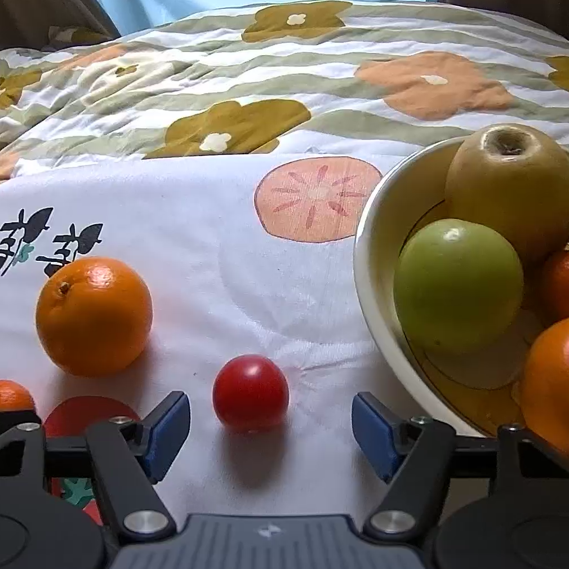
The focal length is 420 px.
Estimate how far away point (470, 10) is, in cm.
82.3
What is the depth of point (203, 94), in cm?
76.6
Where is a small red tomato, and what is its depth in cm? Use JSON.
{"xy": [250, 395], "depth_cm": 16.3}
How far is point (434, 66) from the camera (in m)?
0.679
